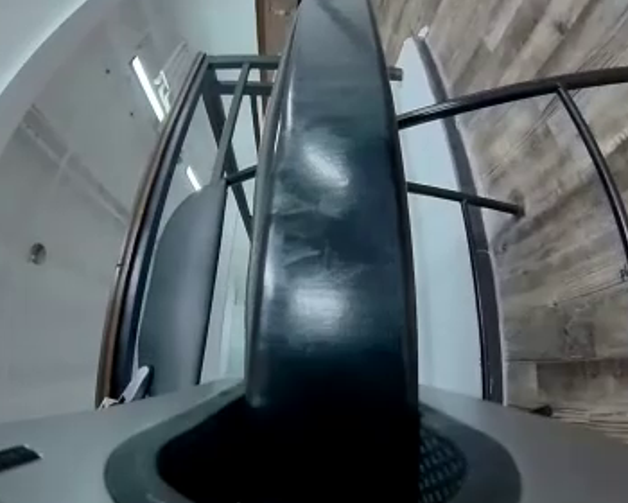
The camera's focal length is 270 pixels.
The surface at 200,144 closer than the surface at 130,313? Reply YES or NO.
NO

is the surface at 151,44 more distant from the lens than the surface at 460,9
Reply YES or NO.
YES

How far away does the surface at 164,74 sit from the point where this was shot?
3.49 metres

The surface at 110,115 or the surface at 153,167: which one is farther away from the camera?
the surface at 110,115

